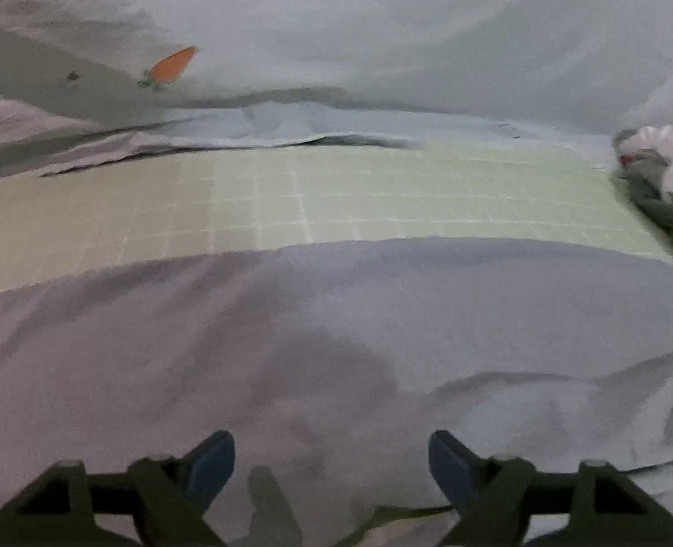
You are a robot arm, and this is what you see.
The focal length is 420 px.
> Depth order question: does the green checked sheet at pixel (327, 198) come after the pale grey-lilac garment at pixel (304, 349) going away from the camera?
Yes.
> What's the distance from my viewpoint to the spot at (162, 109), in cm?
About 43.0 centimeters.
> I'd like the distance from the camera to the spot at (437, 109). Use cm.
About 50.7 centimeters.
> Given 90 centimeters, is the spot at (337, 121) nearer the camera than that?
Yes.
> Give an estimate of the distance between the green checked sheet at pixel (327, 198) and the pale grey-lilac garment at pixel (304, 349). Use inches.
About 7.3 inches.
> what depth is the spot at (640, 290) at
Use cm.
About 33.1 centimeters.
